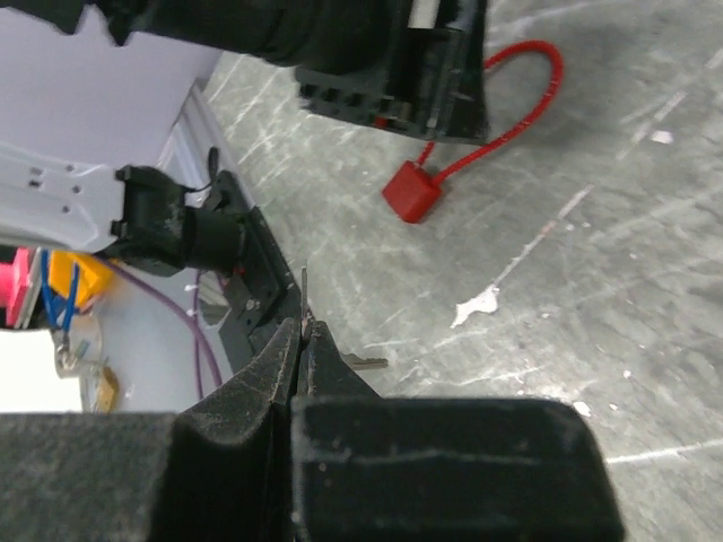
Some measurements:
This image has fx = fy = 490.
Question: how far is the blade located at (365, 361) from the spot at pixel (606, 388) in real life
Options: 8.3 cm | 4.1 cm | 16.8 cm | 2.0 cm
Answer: 16.8 cm

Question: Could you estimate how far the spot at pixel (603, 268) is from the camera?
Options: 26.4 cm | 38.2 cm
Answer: 26.4 cm

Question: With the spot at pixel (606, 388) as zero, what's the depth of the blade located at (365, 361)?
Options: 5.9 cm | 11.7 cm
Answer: 11.7 cm

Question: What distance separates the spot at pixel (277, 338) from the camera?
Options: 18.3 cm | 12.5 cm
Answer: 12.5 cm

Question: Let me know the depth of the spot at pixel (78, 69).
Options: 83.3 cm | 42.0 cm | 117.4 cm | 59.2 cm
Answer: 59.2 cm

